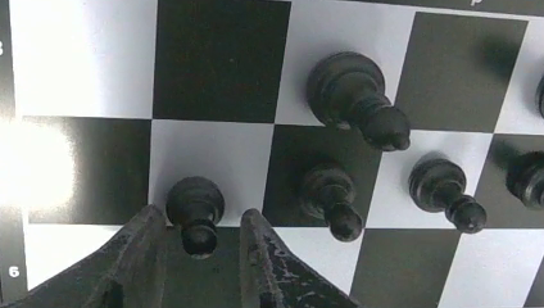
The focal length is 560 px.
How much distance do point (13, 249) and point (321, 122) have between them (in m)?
0.090

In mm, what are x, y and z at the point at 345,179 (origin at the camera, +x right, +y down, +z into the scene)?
(20, 7, 152)

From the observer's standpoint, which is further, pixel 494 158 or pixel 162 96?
pixel 494 158

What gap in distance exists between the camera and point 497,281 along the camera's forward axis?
187mm

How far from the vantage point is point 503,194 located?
17.1cm

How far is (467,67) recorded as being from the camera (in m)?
0.150

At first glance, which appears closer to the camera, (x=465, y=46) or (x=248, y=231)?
(x=248, y=231)

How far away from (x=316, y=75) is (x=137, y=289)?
0.225 feet

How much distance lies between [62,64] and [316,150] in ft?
0.226

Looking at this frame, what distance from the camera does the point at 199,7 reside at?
0.128 meters

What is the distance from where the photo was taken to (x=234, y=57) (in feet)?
0.444

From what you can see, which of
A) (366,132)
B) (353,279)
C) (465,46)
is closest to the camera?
(366,132)

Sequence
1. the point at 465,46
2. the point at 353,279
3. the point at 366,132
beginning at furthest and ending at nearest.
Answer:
the point at 353,279
the point at 465,46
the point at 366,132

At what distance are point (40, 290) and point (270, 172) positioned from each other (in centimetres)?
7.7

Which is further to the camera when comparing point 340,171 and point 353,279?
point 353,279

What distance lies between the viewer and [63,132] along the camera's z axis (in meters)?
0.135

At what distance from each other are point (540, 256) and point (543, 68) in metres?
0.065

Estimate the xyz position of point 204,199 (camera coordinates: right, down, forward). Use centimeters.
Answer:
(-1.8, 1.2, 14.7)

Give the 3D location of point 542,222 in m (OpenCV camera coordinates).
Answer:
(0.084, 0.021, 0.179)

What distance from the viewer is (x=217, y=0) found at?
0.422ft

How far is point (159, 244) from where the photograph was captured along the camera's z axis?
0.132 m

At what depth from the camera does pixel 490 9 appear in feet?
0.473

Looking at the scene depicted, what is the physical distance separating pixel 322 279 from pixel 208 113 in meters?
0.060
